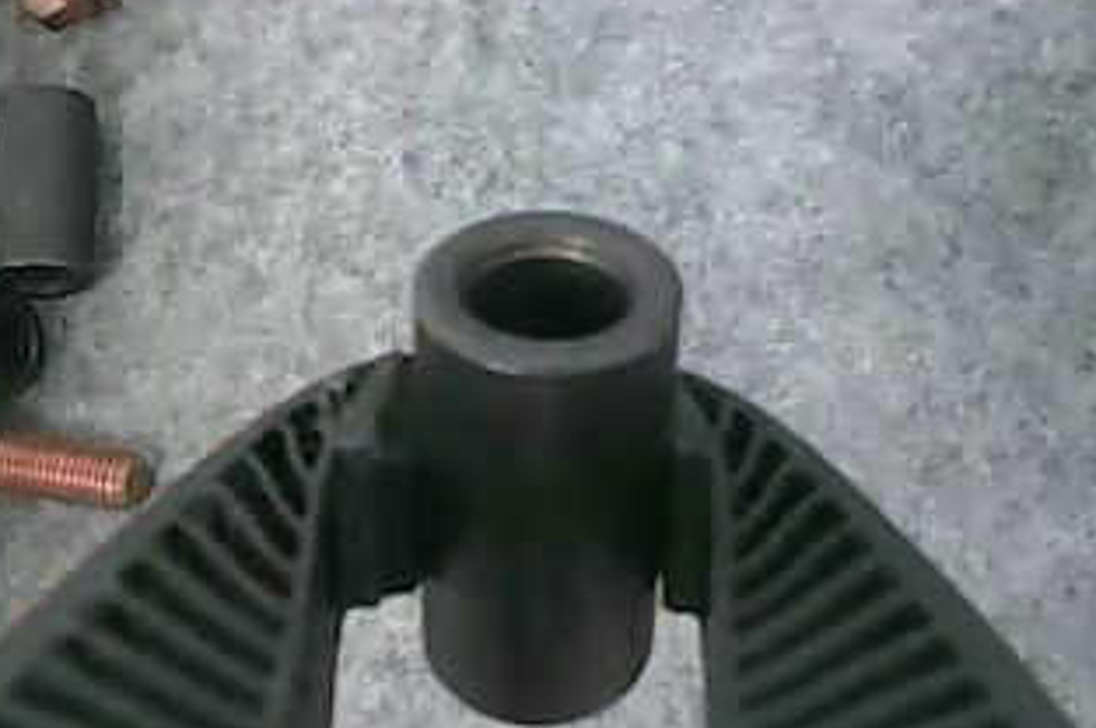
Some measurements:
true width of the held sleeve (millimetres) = 19
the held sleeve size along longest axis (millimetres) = 41
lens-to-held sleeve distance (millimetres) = 115
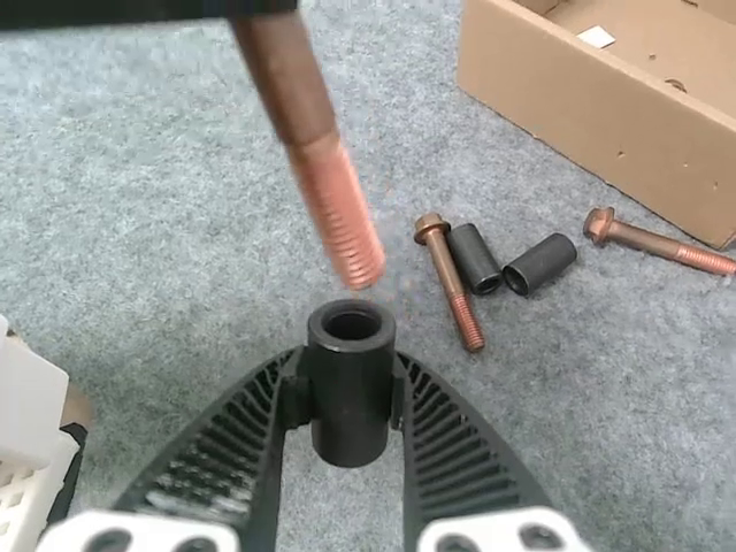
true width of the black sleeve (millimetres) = 19
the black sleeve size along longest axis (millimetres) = 41
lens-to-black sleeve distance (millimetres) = 113
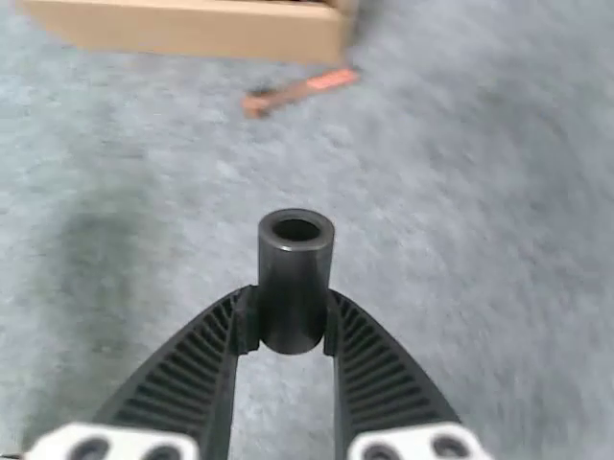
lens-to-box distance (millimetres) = 249
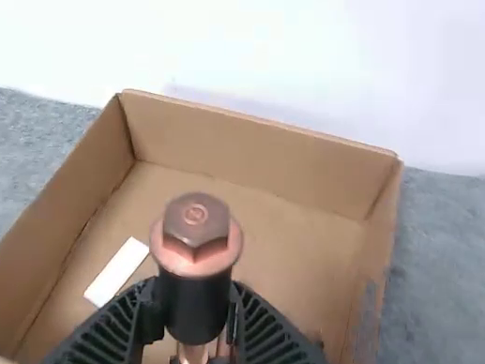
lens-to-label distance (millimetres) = 282
